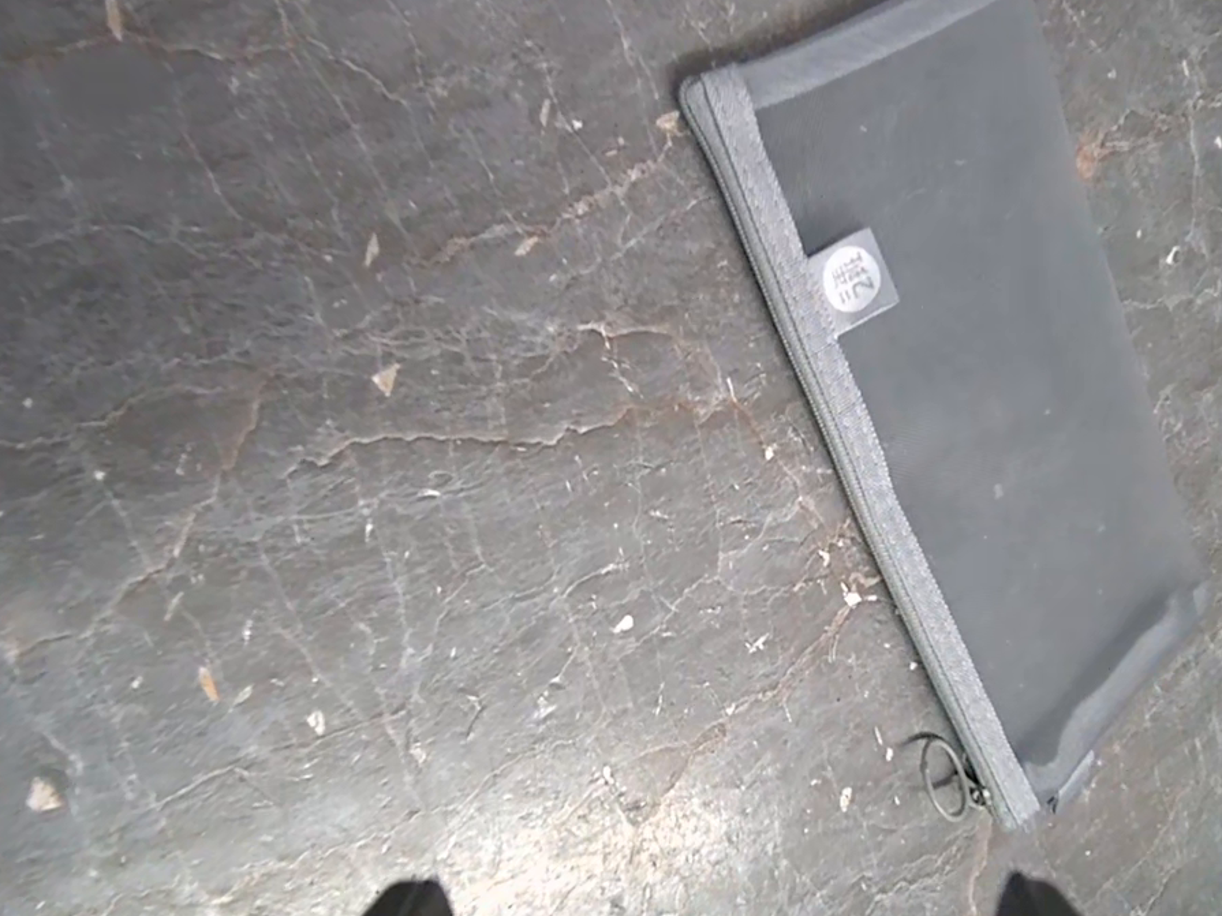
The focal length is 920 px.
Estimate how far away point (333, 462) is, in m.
0.19
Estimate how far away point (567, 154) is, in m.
0.21
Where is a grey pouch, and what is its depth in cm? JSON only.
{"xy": [890, 150], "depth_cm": 25.4}
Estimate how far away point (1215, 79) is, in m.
0.33
